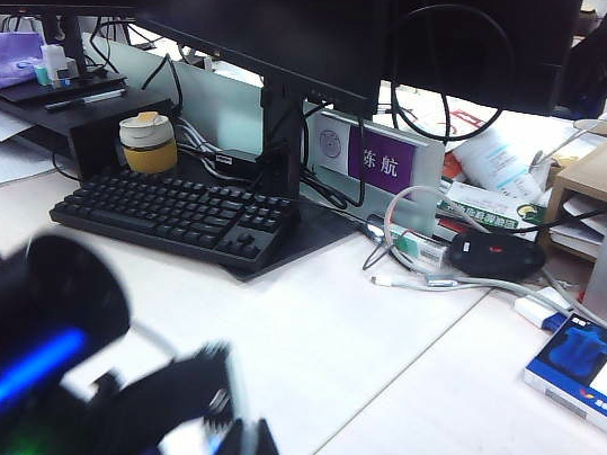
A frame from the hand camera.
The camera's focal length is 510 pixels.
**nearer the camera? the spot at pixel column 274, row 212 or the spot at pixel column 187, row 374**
The spot at pixel column 187, row 374.

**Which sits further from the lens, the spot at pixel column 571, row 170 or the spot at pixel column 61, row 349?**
The spot at pixel column 571, row 170.

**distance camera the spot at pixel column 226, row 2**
Approximately 61.4 cm.

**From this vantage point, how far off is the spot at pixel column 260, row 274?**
Approximately 67.7 cm.

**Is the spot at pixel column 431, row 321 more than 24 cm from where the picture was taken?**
Yes.

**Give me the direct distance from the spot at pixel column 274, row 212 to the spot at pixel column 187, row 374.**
Approximately 44.5 cm.

